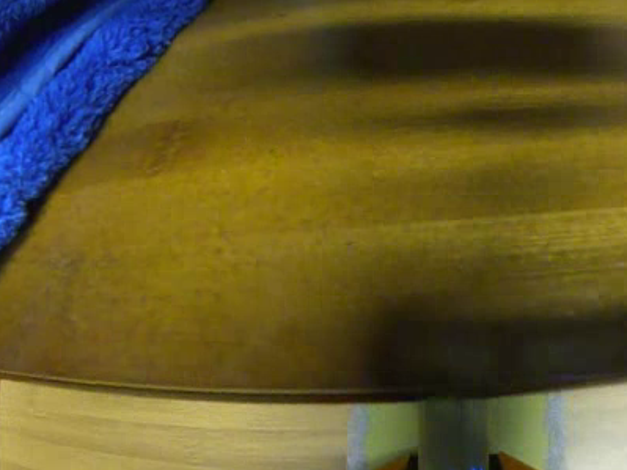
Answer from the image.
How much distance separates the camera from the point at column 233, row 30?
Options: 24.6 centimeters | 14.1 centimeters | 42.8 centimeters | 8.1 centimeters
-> 14.1 centimeters
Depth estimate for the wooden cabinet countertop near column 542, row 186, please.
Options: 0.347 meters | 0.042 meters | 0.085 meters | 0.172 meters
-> 0.085 meters
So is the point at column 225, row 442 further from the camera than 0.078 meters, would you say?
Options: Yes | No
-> Yes
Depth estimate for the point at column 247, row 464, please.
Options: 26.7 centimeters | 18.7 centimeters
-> 18.7 centimeters
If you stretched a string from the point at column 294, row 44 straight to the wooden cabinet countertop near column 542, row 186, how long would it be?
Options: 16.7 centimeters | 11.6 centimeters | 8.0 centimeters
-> 8.0 centimeters
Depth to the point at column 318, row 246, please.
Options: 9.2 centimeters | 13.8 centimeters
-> 9.2 centimeters
